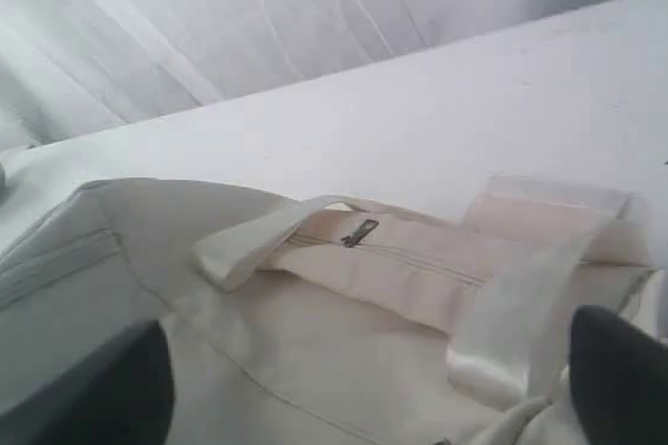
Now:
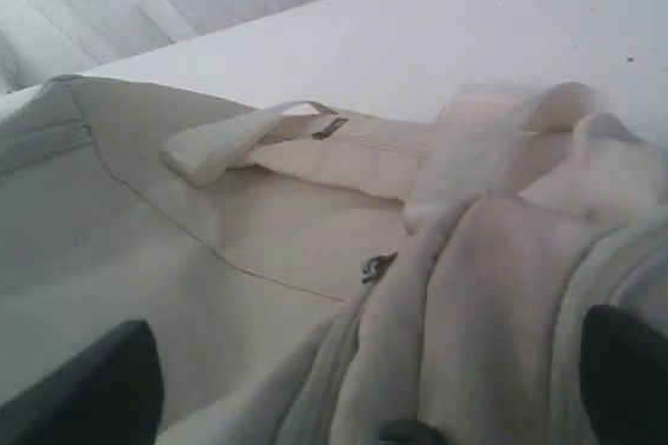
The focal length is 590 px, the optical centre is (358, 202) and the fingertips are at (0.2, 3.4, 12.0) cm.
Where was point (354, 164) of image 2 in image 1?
[388, 283]
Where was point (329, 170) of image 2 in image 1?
[362, 286]
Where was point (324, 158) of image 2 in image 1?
[356, 271]
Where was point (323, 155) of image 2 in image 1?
[354, 267]
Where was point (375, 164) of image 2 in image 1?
[412, 285]
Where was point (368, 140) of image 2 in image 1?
[402, 254]
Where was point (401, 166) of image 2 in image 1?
[439, 289]
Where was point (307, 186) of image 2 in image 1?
[338, 297]
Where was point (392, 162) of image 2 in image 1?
[430, 284]
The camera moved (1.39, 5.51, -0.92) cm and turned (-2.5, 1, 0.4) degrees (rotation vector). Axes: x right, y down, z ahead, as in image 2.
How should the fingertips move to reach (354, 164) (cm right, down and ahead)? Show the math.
Match in image 1: (388, 283)
Lens distortion: small
Corrected for the turn = (388, 283) rotated by (2.5, -1, -0.4) degrees = (378, 257)
Disparity in y = 257 - 164 = 93 px
Pixels from centre = 257 - 202 = 55 px
Depth = (focal length × move down - pixels from centre × move ahead) / disparity = (590 × 5.51 - 55 × (-0.92)) / 93 = (3250.9 - (-50.6)) / 93 = 3301.5 / 93 = 35.5 cm
Right of the camera = (x - centre x) × depth / focal length = (354 - 358) × 35.5 / 590 = -0.2 cm
Down from the camera = (y - centre y) × depth / focal length = (164 - 202) × 35.5 / 590 = -2.3 cm
Offset = (right, down, depth) - fingertips = (-0.2, -2.3, 35.5) - (0.2, 3.4, 12.0) = (-0.4, -5.7, 23.5) cm
Is that point where the fingertips would close? no
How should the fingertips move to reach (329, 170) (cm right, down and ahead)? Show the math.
Match in image 1: (362, 286)
Lens distortion: small
Corrected for the turn = (362, 286) rotated by (2.5, -1, -0.4) degrees = (352, 260)
Disparity in y = 260 - 170 = 90 px
Pixels from centre = 260 - 202 = 58 px
Depth = (focal length × move down - pixels from centre × move ahead) / disparity = (590 × 5.51 - 58 × (-0.92)) / 90 = (3250.9 - (-53.36)) / 90 = 3304.26 / 90 = 36.7 cm
Right of the camera = (x - centre x) × depth / focal length = (329 - 358) × 36.7 / 590 = -1.8 cm
Down from the camera = (y - centre y) × depth / focal length = (170 - 202) × 36.7 / 590 = -2.0 cm
Offset = (right, down, depth) - fingertips = (-1.8, -2.0, 36.7) - (0.2, 3.4, 12.0) = (-2.0, -5.4, 24.7) cm
Is that point where the fingertips would close? no
